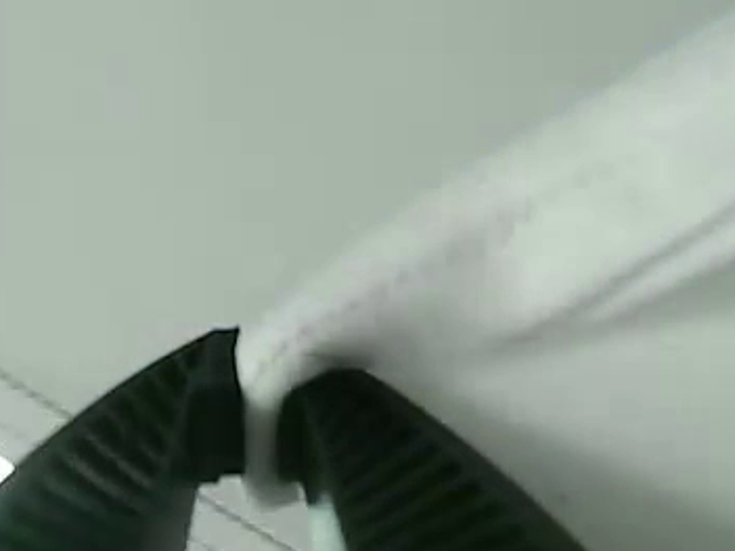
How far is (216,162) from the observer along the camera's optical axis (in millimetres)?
589

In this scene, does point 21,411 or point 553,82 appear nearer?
point 553,82

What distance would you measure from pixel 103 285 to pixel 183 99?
0.140 m

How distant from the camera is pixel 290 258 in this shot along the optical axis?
59.6 centimetres

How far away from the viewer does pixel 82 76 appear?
588 millimetres

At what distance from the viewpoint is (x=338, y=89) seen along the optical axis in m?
0.562

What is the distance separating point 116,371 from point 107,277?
0.065 m

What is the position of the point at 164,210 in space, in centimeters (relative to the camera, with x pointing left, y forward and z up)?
(13.2, 60.5, 4.2)

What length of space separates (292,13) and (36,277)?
25.3 centimetres

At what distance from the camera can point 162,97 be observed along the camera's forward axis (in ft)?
1.912

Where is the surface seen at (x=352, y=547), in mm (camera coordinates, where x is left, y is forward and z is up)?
(2, 94, -26)

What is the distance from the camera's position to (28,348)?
647 mm

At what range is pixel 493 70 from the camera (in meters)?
0.544

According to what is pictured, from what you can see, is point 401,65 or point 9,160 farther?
point 9,160

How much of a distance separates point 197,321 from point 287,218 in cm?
9.4

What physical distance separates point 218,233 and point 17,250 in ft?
0.474

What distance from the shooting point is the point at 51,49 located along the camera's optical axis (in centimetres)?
58.7

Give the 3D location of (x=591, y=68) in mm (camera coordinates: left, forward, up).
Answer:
(-126, 533, 117)

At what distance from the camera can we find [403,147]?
56.6 cm

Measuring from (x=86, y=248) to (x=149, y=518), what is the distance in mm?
552
